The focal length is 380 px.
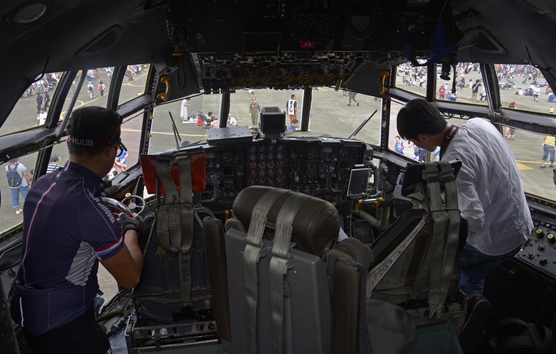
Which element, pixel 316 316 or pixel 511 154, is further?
pixel 511 154

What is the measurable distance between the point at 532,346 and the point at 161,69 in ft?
11.6

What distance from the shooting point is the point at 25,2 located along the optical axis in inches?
47.9

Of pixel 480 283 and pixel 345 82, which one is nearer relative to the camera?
pixel 480 283

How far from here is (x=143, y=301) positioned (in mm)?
1868

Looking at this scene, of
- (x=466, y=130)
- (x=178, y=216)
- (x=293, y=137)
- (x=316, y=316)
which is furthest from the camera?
(x=293, y=137)

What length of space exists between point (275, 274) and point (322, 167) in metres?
3.26

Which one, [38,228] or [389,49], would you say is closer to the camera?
[38,228]

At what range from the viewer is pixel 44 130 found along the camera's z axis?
2.95 metres

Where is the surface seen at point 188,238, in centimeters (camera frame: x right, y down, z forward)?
(-42, 29, 175)

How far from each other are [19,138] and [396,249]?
260 centimetres

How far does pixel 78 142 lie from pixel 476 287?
224 cm

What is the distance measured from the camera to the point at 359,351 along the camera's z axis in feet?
3.81

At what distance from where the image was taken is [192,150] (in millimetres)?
3748

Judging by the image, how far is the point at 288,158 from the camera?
429cm

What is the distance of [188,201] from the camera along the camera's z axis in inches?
66.9

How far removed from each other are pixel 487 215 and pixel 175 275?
168 centimetres

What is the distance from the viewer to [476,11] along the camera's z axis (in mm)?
2664

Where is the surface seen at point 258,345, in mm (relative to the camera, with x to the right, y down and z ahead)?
(-70, 591, 1321)

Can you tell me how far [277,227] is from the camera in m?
1.17

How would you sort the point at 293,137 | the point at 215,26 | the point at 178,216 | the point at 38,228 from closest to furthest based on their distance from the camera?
the point at 38,228 < the point at 178,216 < the point at 215,26 < the point at 293,137

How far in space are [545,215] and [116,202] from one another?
3.12 m

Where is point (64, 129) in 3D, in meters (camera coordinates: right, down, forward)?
(-1.70, -0.38, 2.99)
